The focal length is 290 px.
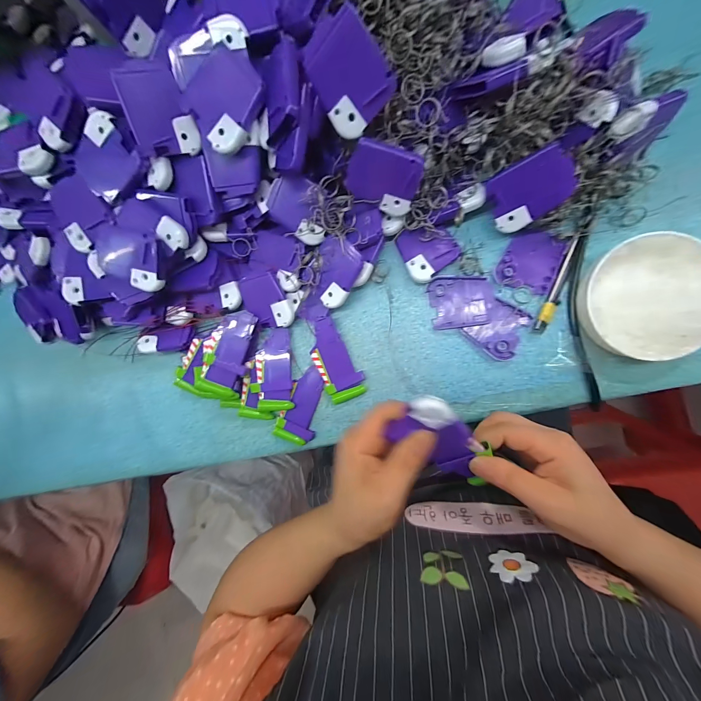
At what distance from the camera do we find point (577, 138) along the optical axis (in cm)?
24.1

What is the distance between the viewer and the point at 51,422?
0.40 metres

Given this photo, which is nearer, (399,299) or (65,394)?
(399,299)

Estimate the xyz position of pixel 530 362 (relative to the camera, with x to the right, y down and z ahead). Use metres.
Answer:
(0.179, 0.012, 0.292)

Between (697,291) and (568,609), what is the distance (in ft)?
0.89

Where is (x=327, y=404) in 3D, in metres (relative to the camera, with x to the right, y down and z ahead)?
(-0.026, 0.060, 0.330)

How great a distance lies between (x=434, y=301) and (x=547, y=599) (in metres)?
0.25

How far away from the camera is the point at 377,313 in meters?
0.32

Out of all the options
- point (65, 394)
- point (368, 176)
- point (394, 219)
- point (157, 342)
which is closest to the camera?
point (368, 176)

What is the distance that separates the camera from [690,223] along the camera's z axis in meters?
0.27

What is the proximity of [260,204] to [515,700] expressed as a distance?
1.321 ft

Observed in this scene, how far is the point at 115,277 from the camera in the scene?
0.28 meters

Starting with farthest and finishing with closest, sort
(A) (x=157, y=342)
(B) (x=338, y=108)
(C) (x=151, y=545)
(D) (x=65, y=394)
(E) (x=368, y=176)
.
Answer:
(C) (x=151, y=545) > (D) (x=65, y=394) > (A) (x=157, y=342) > (E) (x=368, y=176) > (B) (x=338, y=108)

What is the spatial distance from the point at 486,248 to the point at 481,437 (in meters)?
0.18

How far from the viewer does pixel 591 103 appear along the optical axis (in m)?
0.24

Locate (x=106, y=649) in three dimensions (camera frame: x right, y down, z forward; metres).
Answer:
(-0.593, 0.727, 0.716)

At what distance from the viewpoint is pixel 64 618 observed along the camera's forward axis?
50.8 cm

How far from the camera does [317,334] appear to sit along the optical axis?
0.31m

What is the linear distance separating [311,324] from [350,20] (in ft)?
0.75

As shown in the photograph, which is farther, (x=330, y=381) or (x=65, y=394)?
(x=65, y=394)

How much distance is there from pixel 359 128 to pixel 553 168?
0.523 ft

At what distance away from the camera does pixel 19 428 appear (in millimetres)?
399

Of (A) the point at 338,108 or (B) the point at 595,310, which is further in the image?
(B) the point at 595,310
